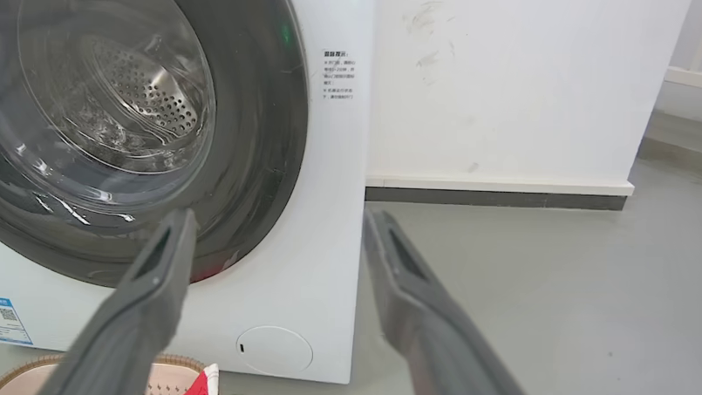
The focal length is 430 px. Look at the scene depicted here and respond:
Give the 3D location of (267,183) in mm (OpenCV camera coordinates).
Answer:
(-87, -15, 436)

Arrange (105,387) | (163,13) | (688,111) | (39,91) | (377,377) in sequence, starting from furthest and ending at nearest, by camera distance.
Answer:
(688,111), (377,377), (39,91), (163,13), (105,387)

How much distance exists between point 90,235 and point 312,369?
0.38m

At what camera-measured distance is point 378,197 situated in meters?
1.19

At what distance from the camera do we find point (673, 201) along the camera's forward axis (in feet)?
4.17

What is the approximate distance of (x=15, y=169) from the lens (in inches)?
18.84

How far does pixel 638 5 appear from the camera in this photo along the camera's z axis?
97.4 cm

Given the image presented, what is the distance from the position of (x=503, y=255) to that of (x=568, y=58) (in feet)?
1.48

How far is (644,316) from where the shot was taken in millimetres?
895

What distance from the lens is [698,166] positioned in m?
1.43

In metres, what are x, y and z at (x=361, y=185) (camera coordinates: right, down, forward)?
(0.009, -0.014, 0.489)

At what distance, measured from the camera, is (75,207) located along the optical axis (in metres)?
0.50

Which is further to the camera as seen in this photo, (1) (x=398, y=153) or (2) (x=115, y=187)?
(1) (x=398, y=153)

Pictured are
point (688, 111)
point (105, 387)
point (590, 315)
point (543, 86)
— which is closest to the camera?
point (105, 387)

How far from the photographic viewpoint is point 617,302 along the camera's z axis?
92.7 centimetres

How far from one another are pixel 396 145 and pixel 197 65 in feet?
2.36

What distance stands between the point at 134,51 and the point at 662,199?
4.421ft

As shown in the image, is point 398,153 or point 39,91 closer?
point 39,91

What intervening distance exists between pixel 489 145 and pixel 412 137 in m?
0.18

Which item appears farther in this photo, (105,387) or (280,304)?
(280,304)

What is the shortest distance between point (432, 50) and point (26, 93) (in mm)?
809

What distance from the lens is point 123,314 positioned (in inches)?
2.98

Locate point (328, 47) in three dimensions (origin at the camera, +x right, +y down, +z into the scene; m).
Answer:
(-0.023, -0.143, 0.412)
